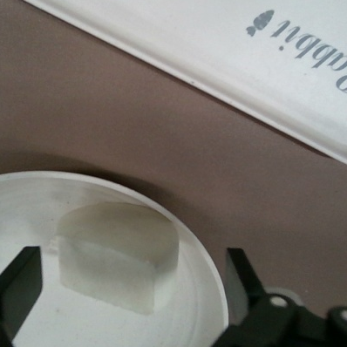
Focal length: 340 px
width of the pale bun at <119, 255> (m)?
0.061
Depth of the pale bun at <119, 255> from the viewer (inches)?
6.1
